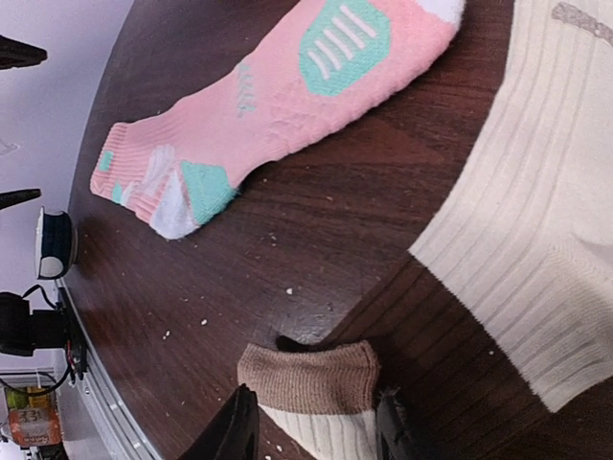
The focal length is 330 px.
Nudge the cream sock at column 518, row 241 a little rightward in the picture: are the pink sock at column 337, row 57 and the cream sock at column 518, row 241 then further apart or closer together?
further apart
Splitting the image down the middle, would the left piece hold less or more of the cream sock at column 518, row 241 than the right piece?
less
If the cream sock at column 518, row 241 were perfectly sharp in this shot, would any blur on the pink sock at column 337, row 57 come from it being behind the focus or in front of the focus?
behind the focus
